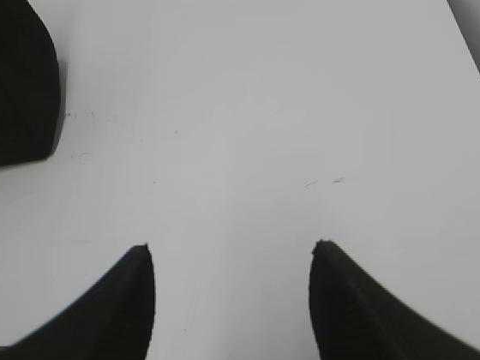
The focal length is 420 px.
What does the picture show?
It shows a pale, lightly marked surface with two dark gripper fingers at the bottom and a dark object at the upper left.
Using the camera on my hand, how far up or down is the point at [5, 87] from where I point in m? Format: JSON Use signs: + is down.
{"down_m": -0.006}
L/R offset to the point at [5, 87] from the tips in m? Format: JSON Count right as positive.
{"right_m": -0.184}
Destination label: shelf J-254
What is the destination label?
The destination label is shelf J-254.
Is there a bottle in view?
No, there isn't.
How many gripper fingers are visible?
Two.
